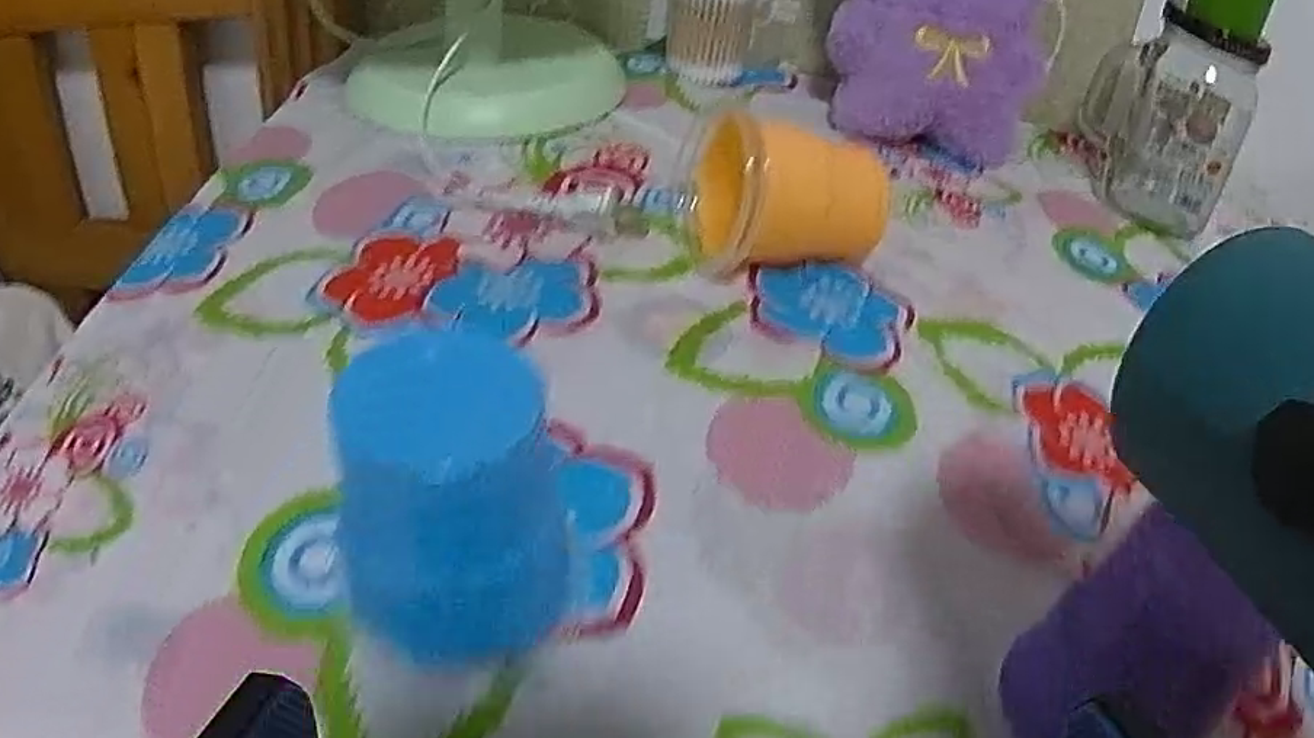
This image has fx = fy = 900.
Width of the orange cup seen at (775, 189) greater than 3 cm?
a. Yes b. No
a.
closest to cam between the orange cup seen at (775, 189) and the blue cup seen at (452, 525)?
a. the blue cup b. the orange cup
a.
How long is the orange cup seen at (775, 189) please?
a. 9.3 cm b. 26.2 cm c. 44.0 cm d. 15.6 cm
a.
